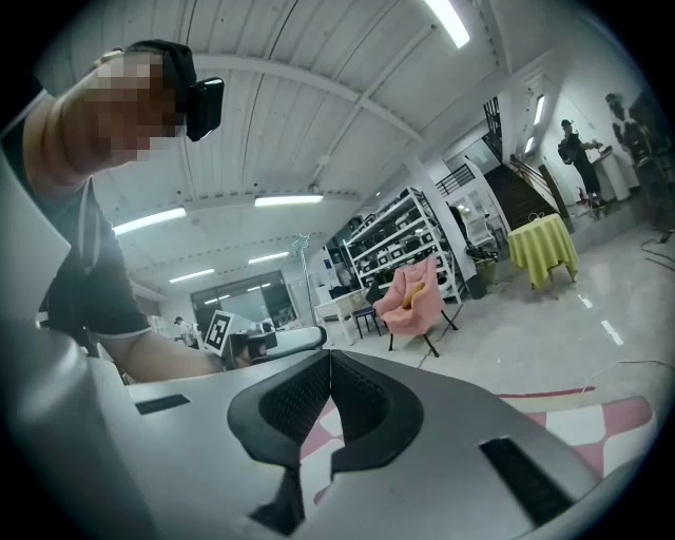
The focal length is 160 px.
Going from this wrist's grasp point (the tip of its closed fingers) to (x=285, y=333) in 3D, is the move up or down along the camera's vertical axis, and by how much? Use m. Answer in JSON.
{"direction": "down", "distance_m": 0.031}

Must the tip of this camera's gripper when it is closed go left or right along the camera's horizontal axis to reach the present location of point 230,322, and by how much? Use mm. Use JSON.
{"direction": "left", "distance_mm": 150}

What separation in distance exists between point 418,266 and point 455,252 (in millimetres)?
1151

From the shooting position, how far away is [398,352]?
1.578m

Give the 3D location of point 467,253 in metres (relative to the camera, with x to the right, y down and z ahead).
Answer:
(1.973, -0.246, 1.987)

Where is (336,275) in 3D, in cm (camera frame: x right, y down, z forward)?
(2.4, 21.1, 573.2)

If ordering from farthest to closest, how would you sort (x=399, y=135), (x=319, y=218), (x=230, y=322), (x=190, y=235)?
(x=319, y=218) > (x=190, y=235) > (x=399, y=135) > (x=230, y=322)

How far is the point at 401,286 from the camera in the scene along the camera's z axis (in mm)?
1903

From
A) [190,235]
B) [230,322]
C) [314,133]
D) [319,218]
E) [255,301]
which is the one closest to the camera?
[230,322]

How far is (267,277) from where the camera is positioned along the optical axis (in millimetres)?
5123

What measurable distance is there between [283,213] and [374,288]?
98.19 inches

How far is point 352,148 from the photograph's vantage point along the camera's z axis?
220.7 cm

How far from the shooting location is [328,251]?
5859mm

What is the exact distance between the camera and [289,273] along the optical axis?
17.248 ft

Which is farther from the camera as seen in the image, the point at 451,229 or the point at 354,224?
the point at 354,224

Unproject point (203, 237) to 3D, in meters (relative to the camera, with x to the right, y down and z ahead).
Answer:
(-2.792, -0.676, 2.732)

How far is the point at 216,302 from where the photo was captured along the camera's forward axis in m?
4.330

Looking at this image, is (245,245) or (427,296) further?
(245,245)

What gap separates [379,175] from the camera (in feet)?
10.012

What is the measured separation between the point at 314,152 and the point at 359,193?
1770mm

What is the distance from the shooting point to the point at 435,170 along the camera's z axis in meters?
6.568

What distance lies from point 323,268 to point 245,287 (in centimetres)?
275.4

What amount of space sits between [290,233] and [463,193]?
7935 mm

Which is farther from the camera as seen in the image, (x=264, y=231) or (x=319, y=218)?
(x=319, y=218)

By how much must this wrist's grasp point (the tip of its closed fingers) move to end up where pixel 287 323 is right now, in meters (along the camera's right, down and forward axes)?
(-1.619, 1.721, 4.920)

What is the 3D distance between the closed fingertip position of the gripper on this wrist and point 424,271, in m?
1.886

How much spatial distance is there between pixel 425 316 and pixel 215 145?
9.496 feet
